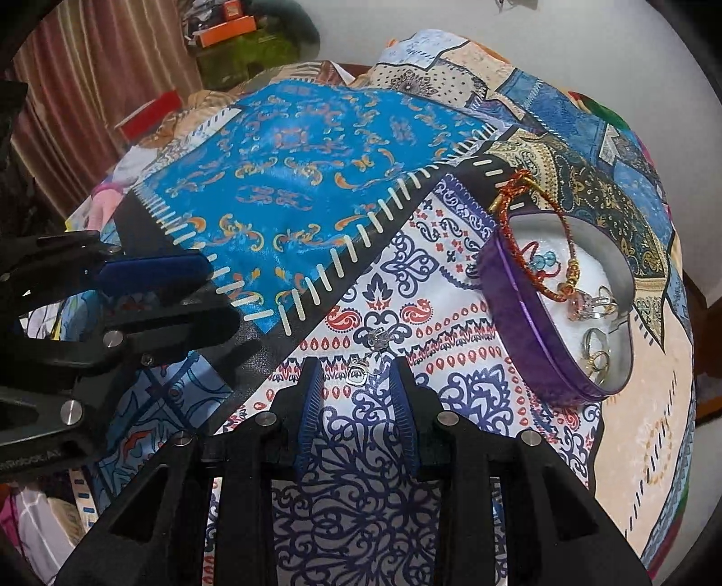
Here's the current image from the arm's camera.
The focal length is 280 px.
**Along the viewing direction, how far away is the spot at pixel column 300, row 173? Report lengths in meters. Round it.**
0.16

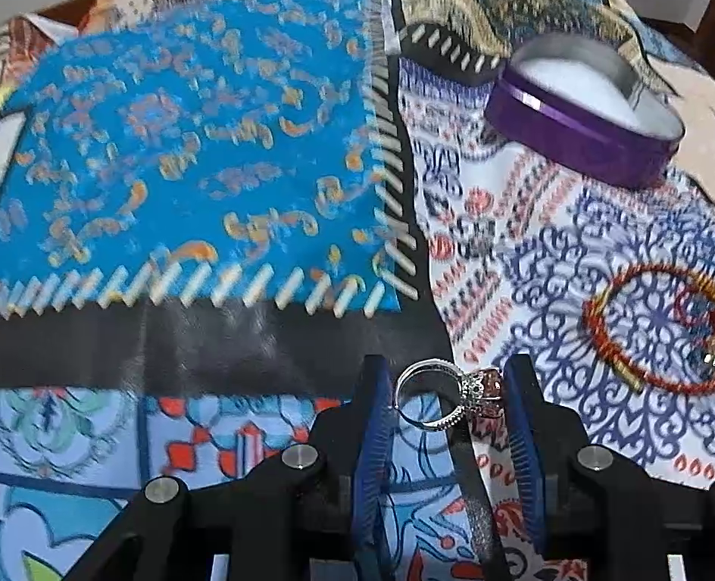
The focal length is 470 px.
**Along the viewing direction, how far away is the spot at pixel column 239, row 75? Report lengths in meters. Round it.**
0.23

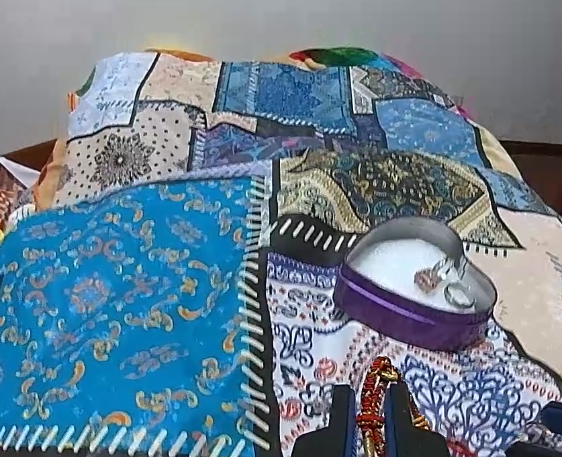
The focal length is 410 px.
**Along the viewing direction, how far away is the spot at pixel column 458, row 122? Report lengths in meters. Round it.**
0.74

